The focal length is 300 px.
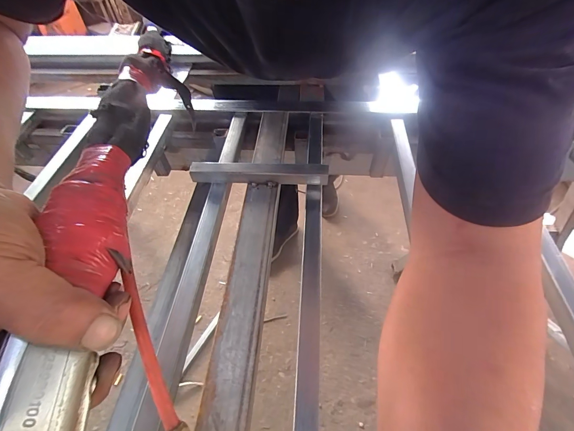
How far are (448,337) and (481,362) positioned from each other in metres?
0.021

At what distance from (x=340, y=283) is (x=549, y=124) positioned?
107.3 cm

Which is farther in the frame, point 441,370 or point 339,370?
point 339,370

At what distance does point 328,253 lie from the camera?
1272mm

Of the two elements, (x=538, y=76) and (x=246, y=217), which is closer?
(x=538, y=76)

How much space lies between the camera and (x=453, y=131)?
0.190 meters

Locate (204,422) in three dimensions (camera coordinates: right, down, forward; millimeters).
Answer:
(-61, 155, 223)

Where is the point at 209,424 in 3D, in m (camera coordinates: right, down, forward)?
(-0.058, 0.155, 0.222)

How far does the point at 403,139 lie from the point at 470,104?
24.8 centimetres

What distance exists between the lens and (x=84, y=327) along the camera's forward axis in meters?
0.139

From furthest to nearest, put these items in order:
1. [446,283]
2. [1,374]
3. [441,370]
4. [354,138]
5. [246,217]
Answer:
[354,138]
[246,217]
[446,283]
[441,370]
[1,374]

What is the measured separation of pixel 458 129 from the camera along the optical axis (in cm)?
18.8

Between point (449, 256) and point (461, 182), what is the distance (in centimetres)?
5.5

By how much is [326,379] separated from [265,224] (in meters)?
0.837

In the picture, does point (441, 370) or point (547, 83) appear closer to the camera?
point (547, 83)

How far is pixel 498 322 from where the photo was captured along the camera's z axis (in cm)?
18.7

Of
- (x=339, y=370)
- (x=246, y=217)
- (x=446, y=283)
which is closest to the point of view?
(x=446, y=283)

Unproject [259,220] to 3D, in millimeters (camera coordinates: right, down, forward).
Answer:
(-31, 5, 336)

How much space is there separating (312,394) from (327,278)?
0.987 metres

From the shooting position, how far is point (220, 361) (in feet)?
0.813

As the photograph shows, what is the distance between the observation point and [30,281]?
0.424ft

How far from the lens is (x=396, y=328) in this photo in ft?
0.727

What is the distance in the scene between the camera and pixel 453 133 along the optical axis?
0.625ft
